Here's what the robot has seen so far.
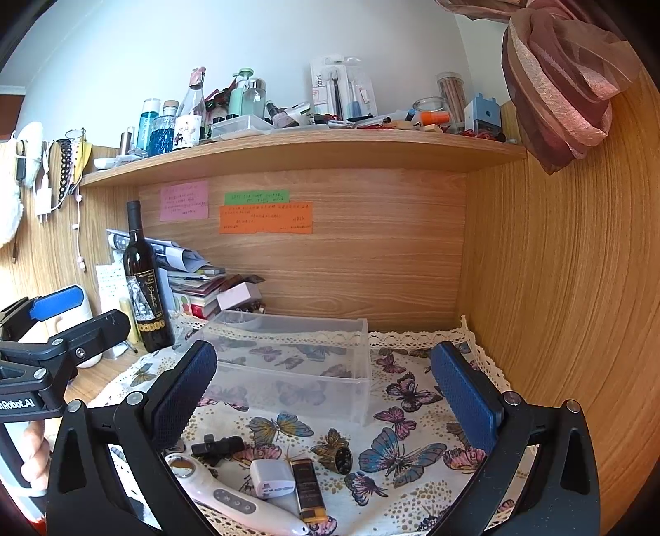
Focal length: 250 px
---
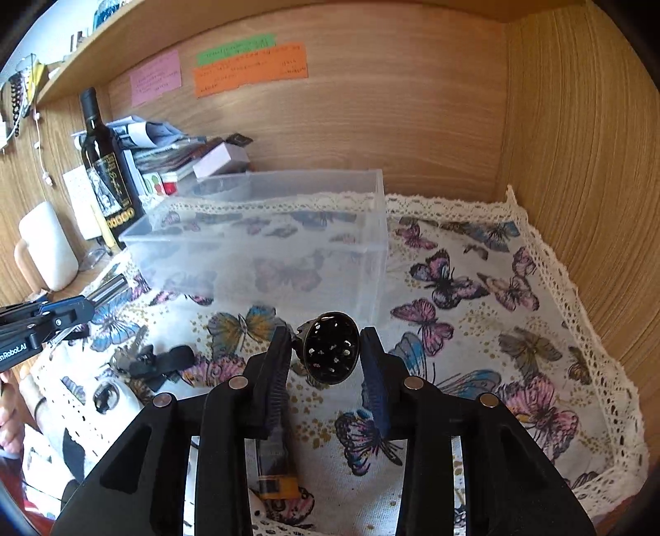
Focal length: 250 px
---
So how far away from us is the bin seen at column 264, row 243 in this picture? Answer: Around 16.8 cm
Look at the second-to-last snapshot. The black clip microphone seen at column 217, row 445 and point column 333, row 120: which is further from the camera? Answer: Point column 333, row 120
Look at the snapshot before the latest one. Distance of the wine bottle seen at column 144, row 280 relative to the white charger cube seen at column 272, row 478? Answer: Around 38.1 cm
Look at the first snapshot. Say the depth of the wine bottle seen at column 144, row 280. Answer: Around 37.2 cm
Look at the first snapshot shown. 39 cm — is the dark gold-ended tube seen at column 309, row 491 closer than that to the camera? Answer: Yes
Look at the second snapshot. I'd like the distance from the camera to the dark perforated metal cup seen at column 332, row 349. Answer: Around 11.6 cm
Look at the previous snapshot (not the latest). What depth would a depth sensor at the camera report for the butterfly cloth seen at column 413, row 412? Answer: Around 28.9 cm
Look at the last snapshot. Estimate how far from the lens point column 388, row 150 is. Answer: Around 36.2 cm
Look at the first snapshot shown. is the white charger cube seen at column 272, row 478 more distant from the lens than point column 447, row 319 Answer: No
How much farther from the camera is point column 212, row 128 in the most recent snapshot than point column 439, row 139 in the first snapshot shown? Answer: 13.4 cm
